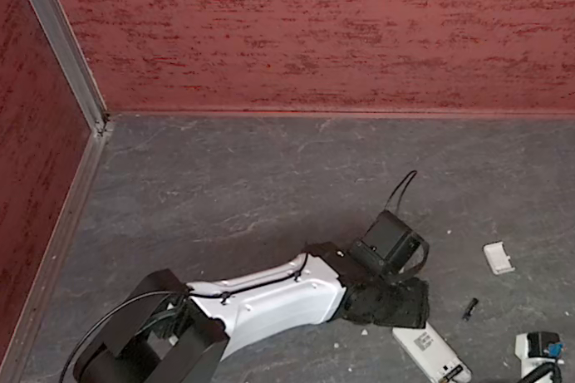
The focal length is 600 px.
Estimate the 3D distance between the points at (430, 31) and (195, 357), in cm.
79.4
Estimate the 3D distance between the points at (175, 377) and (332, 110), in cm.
86.5
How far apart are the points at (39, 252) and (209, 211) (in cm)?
30.6
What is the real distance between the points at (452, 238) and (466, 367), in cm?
23.8
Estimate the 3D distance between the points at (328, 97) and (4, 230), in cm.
62.6
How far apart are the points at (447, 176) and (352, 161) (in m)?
0.18
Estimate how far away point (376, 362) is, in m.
0.91
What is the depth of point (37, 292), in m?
1.03
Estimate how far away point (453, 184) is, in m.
1.13
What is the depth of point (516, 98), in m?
1.24
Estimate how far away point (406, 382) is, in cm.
89.0
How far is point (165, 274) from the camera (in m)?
0.52
